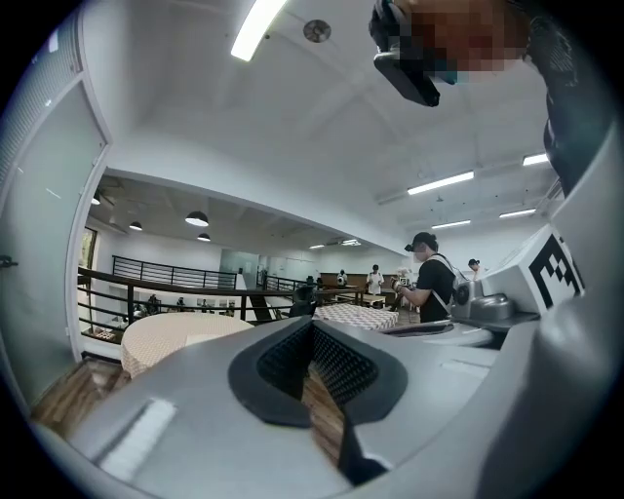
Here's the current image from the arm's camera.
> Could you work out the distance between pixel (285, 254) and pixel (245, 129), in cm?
About 733.5 cm
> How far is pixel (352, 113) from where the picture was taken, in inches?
About 80.9 in
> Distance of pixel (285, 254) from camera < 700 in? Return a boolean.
True
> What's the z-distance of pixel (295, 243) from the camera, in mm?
About 9032 mm
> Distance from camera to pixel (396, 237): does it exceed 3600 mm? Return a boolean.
True
